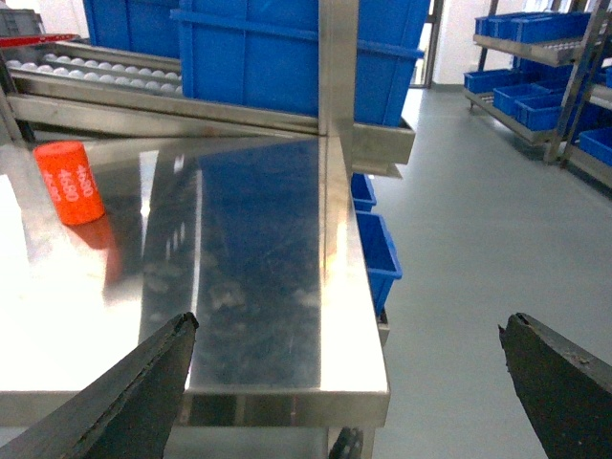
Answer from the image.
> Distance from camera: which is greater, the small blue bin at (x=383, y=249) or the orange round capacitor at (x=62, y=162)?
small blue bin
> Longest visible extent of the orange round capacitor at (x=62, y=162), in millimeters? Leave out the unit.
91
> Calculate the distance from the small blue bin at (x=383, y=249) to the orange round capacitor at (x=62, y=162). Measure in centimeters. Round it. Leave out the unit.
93
